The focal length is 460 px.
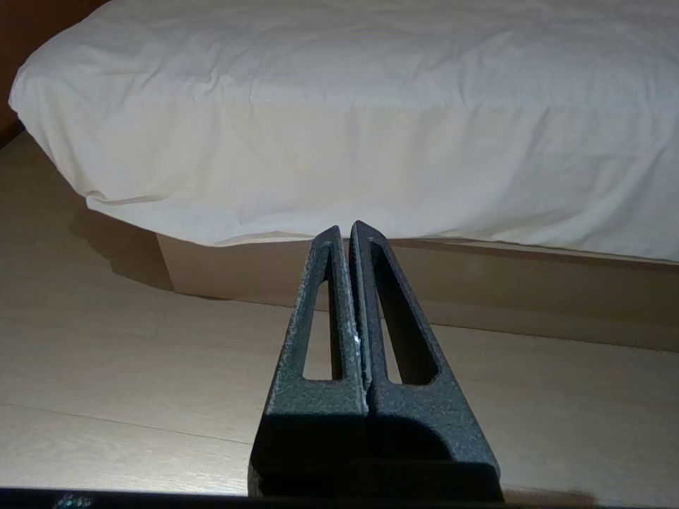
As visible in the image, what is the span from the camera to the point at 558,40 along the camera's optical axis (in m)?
0.678

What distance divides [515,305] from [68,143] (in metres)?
0.857

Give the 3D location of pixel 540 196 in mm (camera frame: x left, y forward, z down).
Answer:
(-282, 671, -82)

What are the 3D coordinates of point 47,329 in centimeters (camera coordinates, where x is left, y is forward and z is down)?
(63.1, 94.3, 16.1)

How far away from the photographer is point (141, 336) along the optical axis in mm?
941

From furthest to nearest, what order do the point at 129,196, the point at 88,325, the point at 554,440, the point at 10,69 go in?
the point at 10,69
the point at 88,325
the point at 554,440
the point at 129,196

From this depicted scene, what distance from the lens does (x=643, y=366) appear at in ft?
3.103

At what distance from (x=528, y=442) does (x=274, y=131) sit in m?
0.681

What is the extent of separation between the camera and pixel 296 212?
735 millimetres

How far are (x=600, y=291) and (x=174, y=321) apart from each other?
2.775ft

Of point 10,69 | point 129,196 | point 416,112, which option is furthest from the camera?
point 10,69

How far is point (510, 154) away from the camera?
639 mm

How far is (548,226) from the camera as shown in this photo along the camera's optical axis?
70.5cm

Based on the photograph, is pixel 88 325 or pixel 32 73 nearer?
pixel 32 73

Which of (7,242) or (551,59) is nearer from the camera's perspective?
(551,59)

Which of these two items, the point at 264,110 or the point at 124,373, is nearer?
the point at 264,110

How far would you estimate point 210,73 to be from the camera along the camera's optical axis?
25.34 inches

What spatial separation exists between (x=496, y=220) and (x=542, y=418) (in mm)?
408

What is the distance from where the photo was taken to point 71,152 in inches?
28.11

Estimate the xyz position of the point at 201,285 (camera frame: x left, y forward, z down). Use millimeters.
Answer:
(307, 1001, 68)

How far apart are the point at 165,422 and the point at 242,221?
39.9 cm

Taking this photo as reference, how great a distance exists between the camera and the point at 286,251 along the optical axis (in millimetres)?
902

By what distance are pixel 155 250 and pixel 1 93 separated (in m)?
0.884
